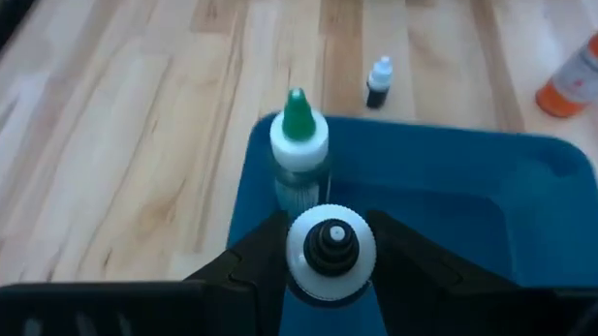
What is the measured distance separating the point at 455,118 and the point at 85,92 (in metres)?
0.33

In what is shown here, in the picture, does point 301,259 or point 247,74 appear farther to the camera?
point 247,74

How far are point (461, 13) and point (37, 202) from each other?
419mm

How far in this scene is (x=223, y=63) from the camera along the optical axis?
0.30 metres

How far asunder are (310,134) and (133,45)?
0.860ft

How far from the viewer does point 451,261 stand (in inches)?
2.64

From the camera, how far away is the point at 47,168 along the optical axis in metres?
0.25

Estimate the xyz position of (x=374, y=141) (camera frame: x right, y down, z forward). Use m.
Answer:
(0.047, -0.016, 0.194)

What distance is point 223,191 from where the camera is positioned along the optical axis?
0.24 m

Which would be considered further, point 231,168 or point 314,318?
point 231,168

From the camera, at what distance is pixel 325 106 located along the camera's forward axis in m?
0.27

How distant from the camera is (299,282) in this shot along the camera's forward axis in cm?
8.7

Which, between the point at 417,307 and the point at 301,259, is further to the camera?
the point at 301,259

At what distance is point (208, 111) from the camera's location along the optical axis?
0.27 metres

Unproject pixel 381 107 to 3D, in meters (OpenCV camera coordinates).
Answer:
(0.071, -0.051, 0.269)

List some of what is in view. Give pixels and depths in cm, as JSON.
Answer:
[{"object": "blue tray", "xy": [455, 202], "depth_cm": 22.7}, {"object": "white-capped dropper bottle", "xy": [330, 254], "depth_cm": 8.4}, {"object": "green-tipped bottle", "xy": [299, 147], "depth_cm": 14.0}]

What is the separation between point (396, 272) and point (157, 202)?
0.675 ft

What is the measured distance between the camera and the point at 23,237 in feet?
0.75
